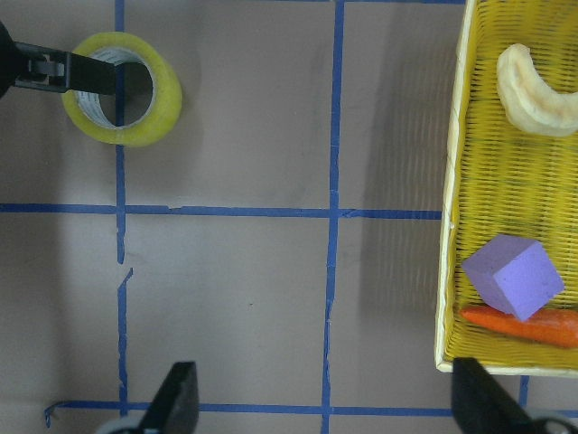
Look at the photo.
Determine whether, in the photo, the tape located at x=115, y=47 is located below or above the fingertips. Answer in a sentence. In the photo, the tape located at x=115, y=47 is above the fingertips.
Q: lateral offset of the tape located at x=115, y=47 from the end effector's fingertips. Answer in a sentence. I need to move sideways to line up with the tape located at x=115, y=47, and the move is 19.0 centimeters left.
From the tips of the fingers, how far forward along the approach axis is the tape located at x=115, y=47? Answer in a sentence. For the fingertips to be even with the tape located at x=115, y=47, the arm must advance 27.7 centimeters.
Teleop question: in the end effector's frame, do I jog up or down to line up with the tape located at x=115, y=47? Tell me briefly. It's up.
